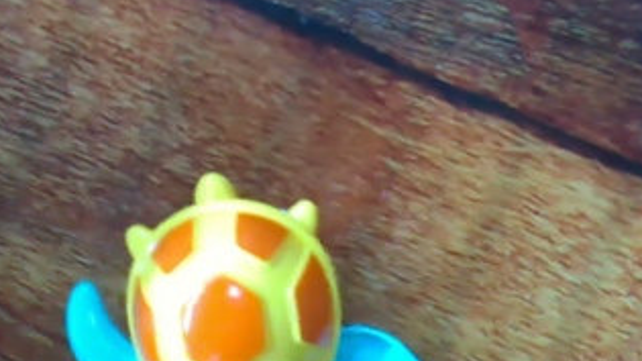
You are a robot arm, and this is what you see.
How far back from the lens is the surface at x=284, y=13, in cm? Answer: 32.1 cm
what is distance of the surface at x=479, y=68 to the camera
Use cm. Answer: 31.8 cm
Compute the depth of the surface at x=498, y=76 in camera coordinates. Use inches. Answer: 12.5 in
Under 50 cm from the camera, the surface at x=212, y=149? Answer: yes
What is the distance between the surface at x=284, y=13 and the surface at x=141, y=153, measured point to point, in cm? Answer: 6.9 cm
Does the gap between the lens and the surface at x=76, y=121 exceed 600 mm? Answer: no
